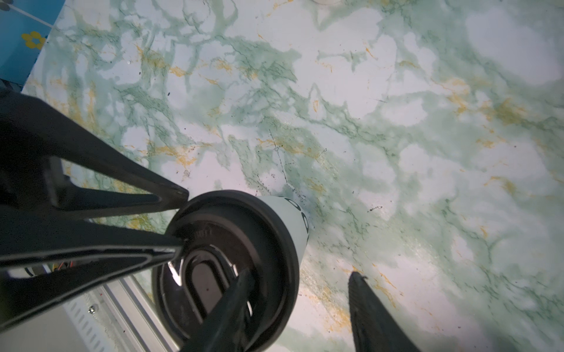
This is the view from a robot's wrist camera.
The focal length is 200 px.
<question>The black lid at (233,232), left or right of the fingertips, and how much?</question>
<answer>Left: 31 mm.</answer>
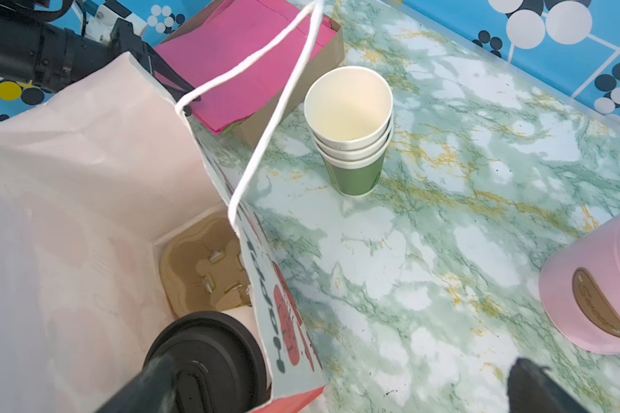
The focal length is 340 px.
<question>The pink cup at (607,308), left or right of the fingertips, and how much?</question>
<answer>Right: 224 mm.</answer>
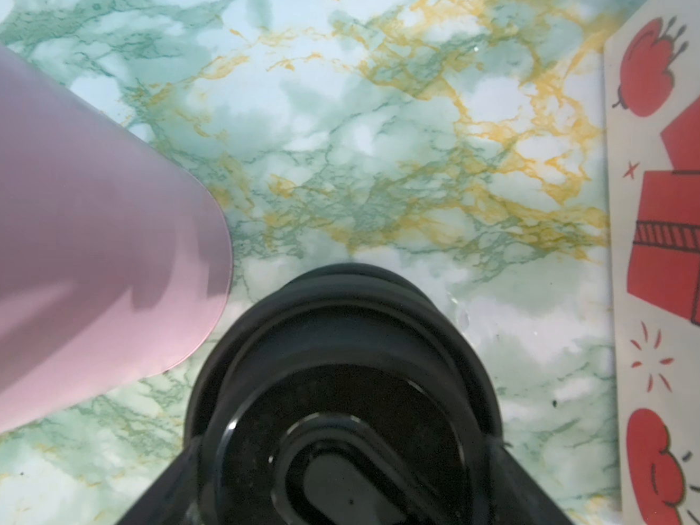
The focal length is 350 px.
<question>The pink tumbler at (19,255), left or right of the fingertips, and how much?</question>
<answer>Left: 59 mm.</answer>
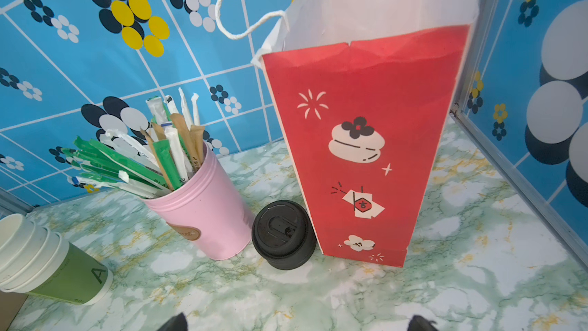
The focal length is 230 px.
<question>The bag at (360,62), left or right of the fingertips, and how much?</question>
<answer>Right: 38 mm.</answer>
